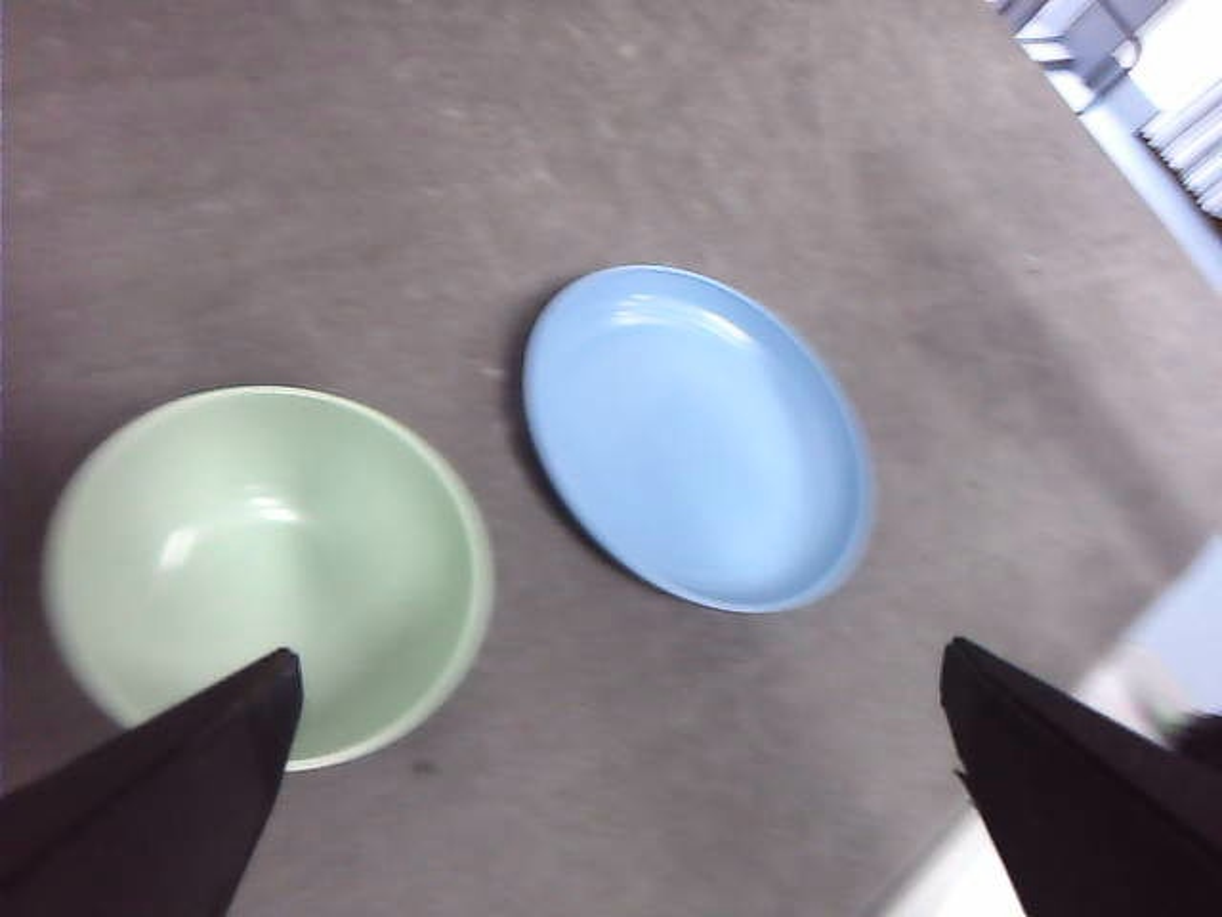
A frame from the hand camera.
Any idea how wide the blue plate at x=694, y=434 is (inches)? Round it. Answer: The physical width of the blue plate at x=694, y=434 comes out to 8 inches.
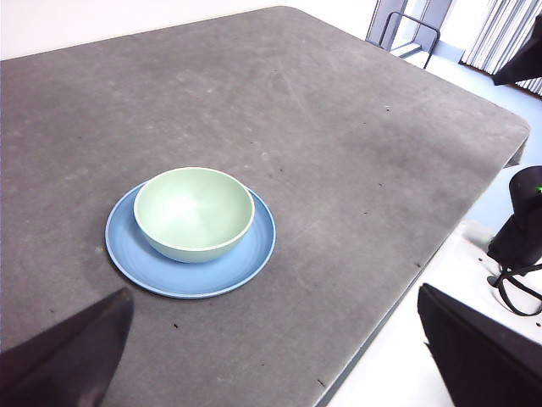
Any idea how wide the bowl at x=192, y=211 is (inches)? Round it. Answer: The physical width of the bowl at x=192, y=211 comes out to 5 inches.
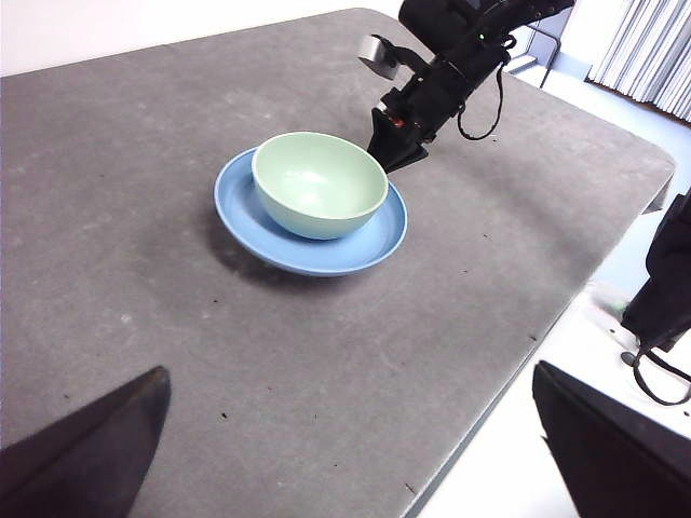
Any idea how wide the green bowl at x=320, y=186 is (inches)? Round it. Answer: The physical width of the green bowl at x=320, y=186 comes out to 5 inches.
